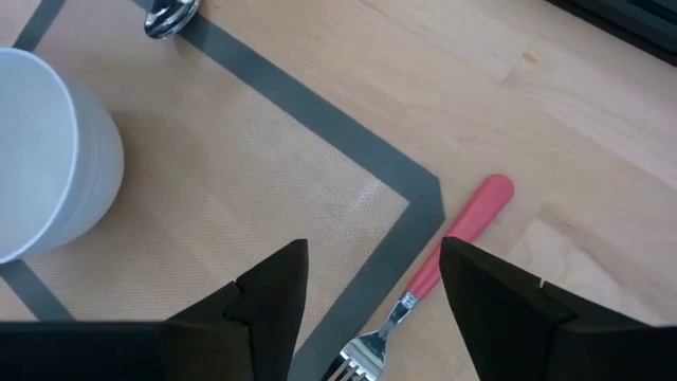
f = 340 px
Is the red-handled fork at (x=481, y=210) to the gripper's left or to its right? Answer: Right!
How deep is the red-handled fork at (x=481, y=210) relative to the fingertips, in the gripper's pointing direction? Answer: That'd be 109 millimeters.
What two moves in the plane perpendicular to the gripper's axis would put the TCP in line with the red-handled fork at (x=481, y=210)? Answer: It's 81 millimeters right and 33 millimeters down.
